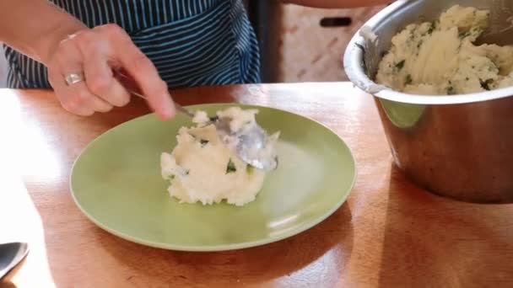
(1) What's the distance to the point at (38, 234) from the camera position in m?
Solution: The depth of the point at (38, 234) is 0.782 m.
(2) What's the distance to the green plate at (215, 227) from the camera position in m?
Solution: The depth of the green plate at (215, 227) is 0.770 m.
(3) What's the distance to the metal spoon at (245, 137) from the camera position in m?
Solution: The depth of the metal spoon at (245, 137) is 0.828 m.
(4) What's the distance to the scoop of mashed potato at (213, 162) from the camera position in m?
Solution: The depth of the scoop of mashed potato at (213, 162) is 0.818 m.
